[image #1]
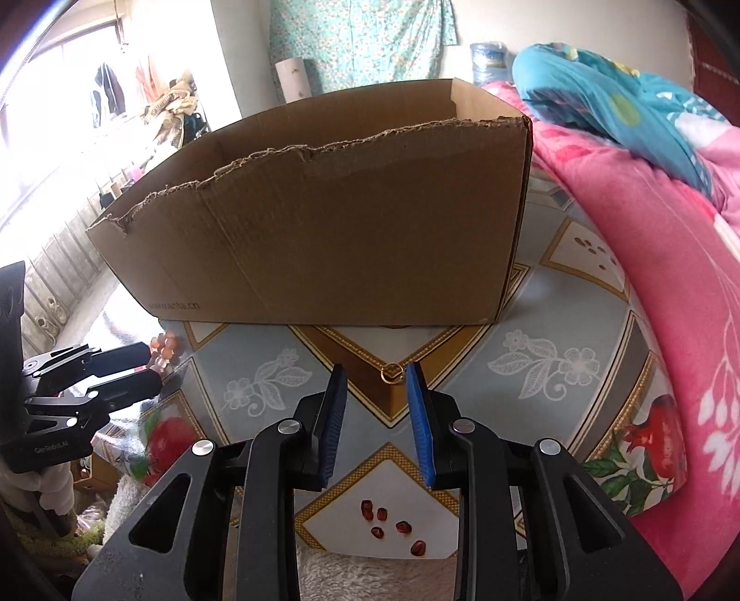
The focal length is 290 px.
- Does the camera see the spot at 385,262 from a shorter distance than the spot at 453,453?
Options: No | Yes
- No
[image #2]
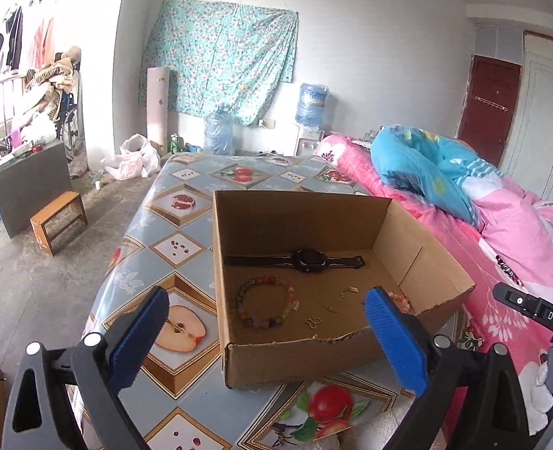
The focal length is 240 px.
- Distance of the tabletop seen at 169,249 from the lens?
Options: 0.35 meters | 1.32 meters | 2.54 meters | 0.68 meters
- 0.35 meters
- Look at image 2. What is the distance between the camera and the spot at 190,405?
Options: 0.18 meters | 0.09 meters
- 0.18 meters
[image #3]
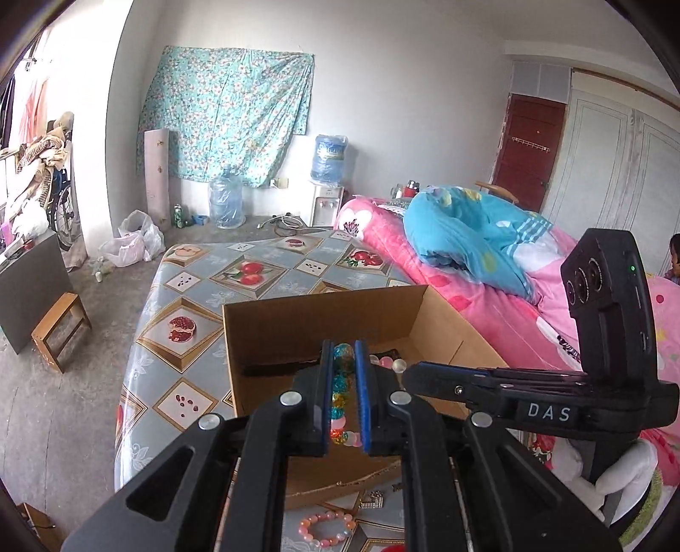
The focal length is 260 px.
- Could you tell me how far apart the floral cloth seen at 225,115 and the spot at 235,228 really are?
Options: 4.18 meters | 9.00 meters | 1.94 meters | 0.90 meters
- 0.90 meters
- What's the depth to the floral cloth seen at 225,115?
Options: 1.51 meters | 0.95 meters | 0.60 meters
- 1.51 meters
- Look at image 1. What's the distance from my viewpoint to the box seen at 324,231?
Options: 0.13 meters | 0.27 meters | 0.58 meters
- 0.13 meters
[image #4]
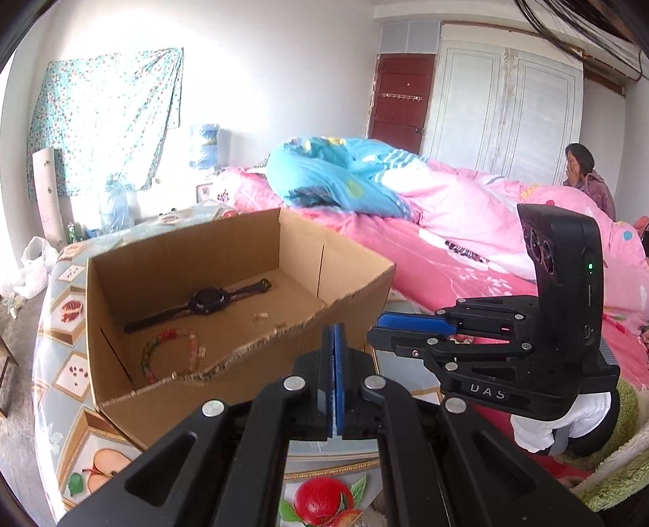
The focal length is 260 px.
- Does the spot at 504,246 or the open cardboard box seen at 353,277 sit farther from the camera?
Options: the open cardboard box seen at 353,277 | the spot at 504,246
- the spot at 504,246
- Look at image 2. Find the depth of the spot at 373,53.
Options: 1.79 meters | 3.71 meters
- 1.79 meters
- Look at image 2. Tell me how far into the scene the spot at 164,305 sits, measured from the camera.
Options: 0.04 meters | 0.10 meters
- 0.10 meters
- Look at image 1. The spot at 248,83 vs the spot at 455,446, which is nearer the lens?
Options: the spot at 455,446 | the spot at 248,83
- the spot at 455,446
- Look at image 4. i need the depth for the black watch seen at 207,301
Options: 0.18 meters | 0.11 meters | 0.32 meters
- 0.32 meters
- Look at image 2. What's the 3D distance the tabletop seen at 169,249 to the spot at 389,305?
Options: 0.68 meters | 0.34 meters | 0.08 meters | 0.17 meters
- 0.34 meters
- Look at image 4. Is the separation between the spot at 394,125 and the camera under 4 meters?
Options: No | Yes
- Yes
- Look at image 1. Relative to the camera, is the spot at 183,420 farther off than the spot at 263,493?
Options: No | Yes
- Yes
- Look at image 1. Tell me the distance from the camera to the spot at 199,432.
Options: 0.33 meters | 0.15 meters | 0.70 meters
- 0.15 meters
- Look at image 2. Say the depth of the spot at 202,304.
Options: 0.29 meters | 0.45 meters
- 0.29 meters
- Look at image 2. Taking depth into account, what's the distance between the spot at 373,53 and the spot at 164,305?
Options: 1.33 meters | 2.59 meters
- 2.59 meters
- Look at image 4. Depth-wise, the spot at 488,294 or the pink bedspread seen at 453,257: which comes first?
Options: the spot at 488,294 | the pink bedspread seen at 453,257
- the spot at 488,294
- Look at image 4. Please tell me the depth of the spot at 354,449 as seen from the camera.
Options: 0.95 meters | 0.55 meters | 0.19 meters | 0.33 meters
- 0.19 meters
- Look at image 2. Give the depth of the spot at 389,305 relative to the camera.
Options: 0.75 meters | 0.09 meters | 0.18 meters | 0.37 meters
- 0.09 meters
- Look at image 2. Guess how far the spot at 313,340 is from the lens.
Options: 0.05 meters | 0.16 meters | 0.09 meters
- 0.16 meters
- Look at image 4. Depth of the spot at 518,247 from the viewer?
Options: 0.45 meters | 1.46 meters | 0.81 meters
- 0.45 meters
